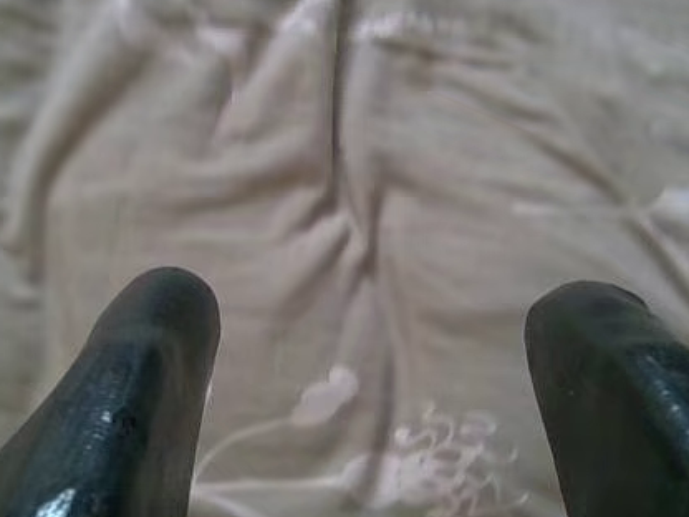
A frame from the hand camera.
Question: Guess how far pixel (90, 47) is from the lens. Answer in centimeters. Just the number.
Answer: 29.6

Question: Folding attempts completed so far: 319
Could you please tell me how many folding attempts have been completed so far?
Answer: 319 attempts

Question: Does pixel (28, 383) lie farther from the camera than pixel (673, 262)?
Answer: no

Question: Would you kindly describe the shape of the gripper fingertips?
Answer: The fingertips are rounded and blunt.

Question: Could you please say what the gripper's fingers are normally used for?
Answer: Grasping and holding objects

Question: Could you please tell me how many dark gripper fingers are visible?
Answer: Two fingers

